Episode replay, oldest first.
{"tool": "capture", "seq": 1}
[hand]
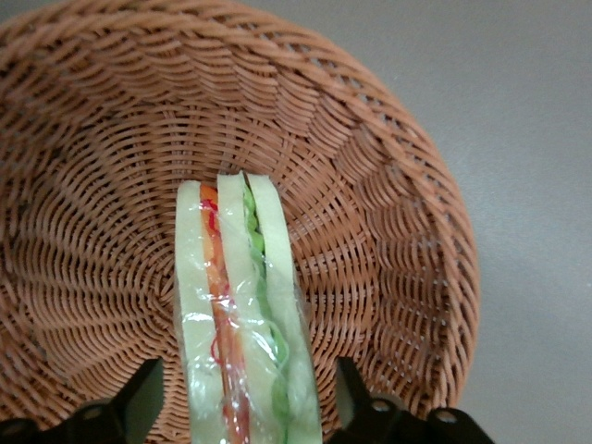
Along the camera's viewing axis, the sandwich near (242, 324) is 135mm out.
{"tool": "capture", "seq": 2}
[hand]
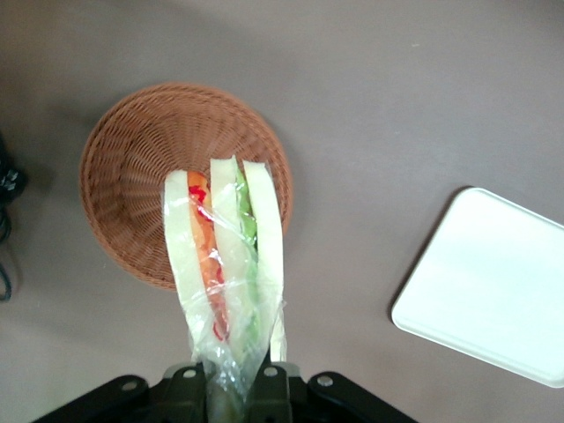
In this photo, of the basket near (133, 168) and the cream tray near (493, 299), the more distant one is the cream tray.
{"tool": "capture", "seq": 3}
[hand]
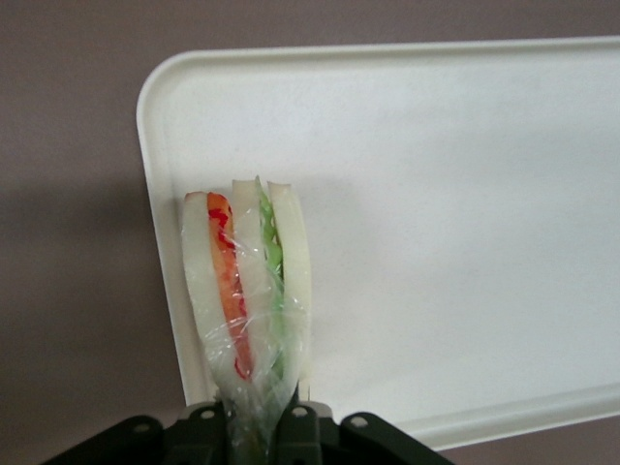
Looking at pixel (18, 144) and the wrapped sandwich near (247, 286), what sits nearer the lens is the wrapped sandwich near (247, 286).
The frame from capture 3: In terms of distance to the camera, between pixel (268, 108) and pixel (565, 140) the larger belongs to pixel (565, 140).
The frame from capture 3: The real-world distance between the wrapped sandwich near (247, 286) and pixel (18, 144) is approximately 160mm.
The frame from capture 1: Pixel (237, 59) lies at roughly 154mm from the camera.
